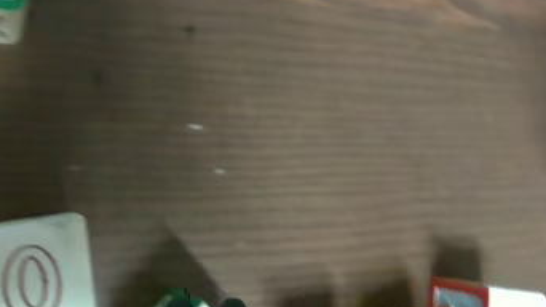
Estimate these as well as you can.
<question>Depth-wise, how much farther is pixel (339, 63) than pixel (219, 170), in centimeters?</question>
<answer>3.2 centimeters</answer>
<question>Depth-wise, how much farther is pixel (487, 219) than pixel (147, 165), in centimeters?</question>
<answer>7.7 centimeters</answer>
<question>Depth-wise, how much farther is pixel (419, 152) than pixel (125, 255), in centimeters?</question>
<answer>6.8 centimeters</answer>
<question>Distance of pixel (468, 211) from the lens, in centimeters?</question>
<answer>24.4 centimeters</answer>
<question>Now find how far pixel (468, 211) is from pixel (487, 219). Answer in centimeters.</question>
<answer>1.2 centimeters</answer>
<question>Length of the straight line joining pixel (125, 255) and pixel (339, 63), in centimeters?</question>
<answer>11.5 centimeters</answer>
